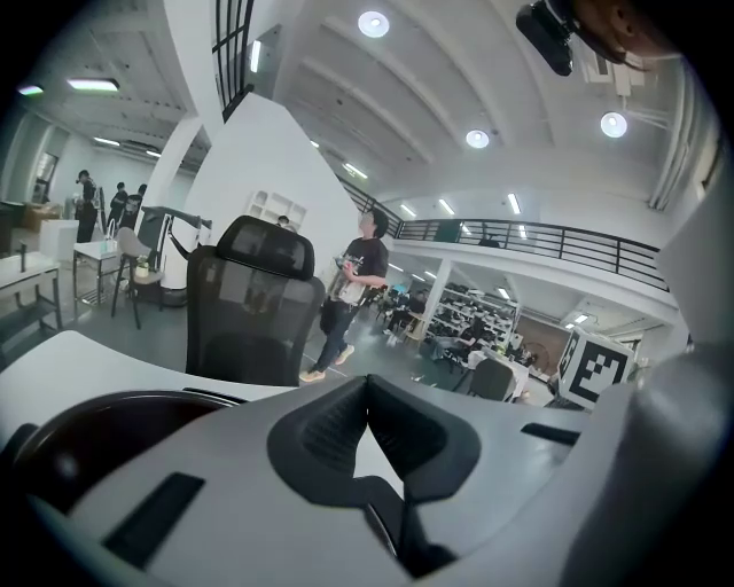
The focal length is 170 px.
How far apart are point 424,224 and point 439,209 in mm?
993

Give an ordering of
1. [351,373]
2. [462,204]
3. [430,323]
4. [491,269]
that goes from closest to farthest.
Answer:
[351,373], [491,269], [430,323], [462,204]

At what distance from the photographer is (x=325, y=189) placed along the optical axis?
3184 millimetres

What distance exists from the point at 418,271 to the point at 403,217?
213.3cm

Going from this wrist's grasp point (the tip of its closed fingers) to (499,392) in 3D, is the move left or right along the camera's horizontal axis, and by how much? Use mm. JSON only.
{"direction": "right", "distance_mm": 1195}

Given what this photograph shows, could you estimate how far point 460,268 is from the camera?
174.85 inches

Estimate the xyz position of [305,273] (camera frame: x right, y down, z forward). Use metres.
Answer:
(-0.234, -0.056, 0.661)

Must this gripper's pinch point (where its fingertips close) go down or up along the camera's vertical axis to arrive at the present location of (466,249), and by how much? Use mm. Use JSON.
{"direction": "up", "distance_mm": 1007}

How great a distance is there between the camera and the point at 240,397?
0.29 m

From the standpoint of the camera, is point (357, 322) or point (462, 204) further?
point (462, 204)

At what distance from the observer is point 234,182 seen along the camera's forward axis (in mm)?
2281

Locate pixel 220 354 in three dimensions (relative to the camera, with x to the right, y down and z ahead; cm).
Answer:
(-51.0, 23.8, 48.6)

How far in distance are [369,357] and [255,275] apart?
7.792 feet

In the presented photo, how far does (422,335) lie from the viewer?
3888 millimetres

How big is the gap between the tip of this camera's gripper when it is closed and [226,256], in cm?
62.2

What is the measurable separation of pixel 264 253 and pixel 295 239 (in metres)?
0.13

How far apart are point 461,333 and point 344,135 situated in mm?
7021

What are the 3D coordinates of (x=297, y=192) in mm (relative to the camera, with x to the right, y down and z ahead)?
(-1269, -1803, 2903)

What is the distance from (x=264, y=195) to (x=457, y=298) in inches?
186.21

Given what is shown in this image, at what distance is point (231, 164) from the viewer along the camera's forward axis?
7.096ft

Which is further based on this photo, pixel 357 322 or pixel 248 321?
pixel 357 322

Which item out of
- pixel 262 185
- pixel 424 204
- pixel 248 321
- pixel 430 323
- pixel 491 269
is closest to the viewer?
pixel 248 321

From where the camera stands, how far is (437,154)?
461.4 centimetres

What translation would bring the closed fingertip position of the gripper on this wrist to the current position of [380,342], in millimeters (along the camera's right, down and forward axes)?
(293, 1045, 3274)

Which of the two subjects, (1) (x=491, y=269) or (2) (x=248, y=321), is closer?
(2) (x=248, y=321)

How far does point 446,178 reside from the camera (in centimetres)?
491.1

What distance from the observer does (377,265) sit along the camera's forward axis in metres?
1.54
